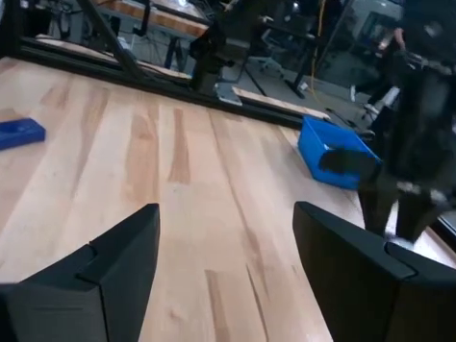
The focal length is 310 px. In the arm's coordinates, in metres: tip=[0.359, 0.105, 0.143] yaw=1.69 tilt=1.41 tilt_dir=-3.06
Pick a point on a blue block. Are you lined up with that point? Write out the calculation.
Blue block: at (12, 133)
Where the gripper would land, going straight down: below the image
Gap right in the image ≈ -0.200 m
Gap up in the image ≈ 0.231 m
Image right, in the arm's axes = (cos(yaw), sin(yaw)) = (cos(1.69), sin(1.69)) = (-0.119, 0.993)
Image up, in the arm's axes = (-sin(yaw), cos(yaw)) = (-0.993, -0.119)
Move = gap right × image right + gap up × image up = -0.200 × (-0.119, 0.993) + 0.231 × (-0.993, -0.119) = (-0.206, -0.226) m
Goal = tip + move = (0.359, 0.105) + (-0.206, -0.226) = (0.153, -0.121) m
Distance to move = √((-0.206)² + (-0.226)²) = 0.306 m
Lined up (within 0.02 m)? 0.306 ≥ 0.02, so no
